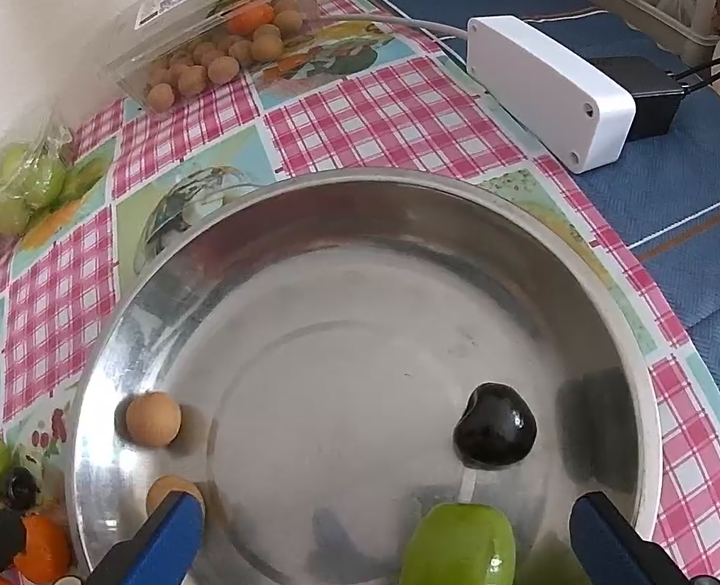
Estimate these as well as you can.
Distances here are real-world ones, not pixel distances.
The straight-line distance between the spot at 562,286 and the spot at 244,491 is 0.152 meters.
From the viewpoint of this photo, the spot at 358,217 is 0.197 meters away.
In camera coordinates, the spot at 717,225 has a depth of 0.178 meters.
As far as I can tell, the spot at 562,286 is 0.150 meters from the camera.
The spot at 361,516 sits 0.150 meters from the camera.
